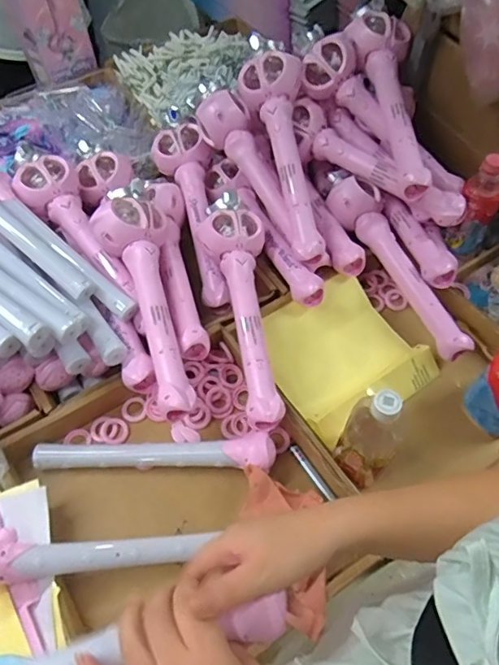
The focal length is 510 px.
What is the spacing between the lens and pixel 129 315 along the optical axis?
71.4cm

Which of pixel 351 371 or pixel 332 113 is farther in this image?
pixel 332 113

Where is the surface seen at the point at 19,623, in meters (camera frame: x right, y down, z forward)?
(-0.247, 0.313, 0.551)

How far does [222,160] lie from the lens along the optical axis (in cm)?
91.3

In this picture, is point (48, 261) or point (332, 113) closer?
point (48, 261)

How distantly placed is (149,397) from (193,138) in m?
0.47

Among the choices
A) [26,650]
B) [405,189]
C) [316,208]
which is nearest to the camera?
[26,650]

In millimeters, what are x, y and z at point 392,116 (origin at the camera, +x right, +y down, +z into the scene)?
(220, -331, 788)

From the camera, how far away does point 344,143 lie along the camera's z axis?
0.82m

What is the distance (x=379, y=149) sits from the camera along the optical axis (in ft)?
2.77

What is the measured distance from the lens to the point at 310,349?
0.78 m

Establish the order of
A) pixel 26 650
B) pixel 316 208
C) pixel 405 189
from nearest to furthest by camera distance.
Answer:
pixel 26 650, pixel 405 189, pixel 316 208

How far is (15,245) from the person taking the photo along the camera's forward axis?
0.71 m

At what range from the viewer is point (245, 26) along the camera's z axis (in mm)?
1181

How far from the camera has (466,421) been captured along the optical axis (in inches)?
28.91

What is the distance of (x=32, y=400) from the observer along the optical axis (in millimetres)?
696

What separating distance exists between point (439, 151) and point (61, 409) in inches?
29.51

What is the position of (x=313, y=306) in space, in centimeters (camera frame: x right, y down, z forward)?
(9.7, -3.9, 78.1)

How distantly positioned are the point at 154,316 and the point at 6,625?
38.4 centimetres

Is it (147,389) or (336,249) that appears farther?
(336,249)

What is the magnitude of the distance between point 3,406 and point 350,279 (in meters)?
0.54

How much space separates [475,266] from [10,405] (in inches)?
29.53

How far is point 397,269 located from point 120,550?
1.825ft
